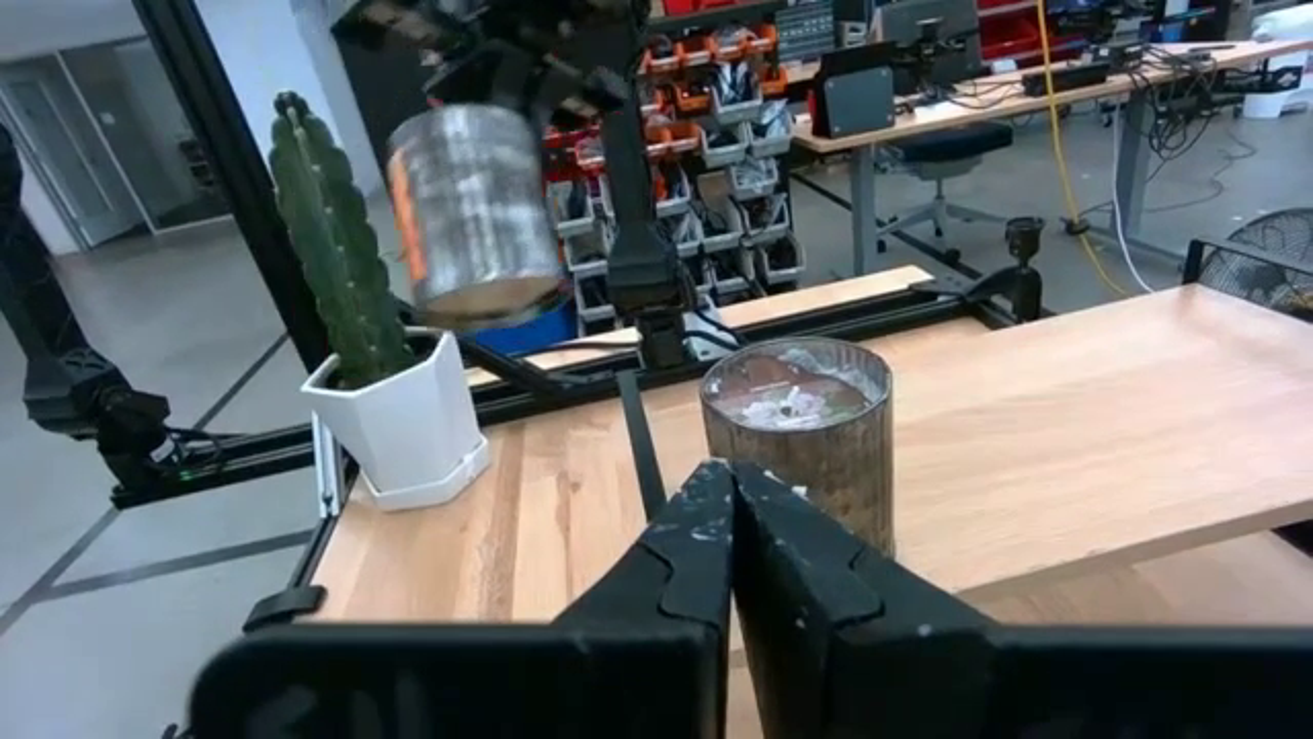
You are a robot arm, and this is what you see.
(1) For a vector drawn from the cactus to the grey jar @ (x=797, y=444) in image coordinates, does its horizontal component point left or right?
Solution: right
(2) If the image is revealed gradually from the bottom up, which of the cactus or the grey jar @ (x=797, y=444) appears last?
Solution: the cactus
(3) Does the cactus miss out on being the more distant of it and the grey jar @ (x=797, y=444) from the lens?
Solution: no
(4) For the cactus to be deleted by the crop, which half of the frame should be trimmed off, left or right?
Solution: left
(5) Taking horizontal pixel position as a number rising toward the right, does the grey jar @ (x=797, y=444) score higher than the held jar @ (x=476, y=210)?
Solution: yes
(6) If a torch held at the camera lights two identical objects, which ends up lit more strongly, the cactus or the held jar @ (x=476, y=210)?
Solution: the held jar
